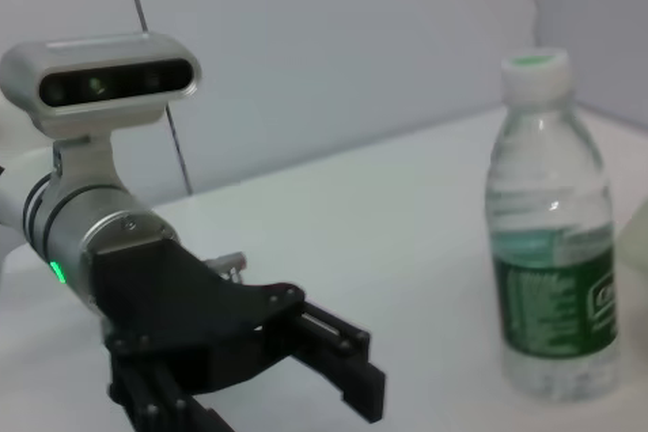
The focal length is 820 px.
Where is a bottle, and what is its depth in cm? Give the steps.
Position in the image: (553, 235)
Endpoints: (534, 49), (566, 399)
Apparent size = √((566 − 534)² + (399 − 49)²) = 351 px
True size ≈ 18.1 cm
Distance = focal length × true size ÷ apparent size = 820 × 18.1 ÷ 351 = 42.3 cm
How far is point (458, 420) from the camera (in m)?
0.442
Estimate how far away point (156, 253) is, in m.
0.381
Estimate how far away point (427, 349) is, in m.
0.510
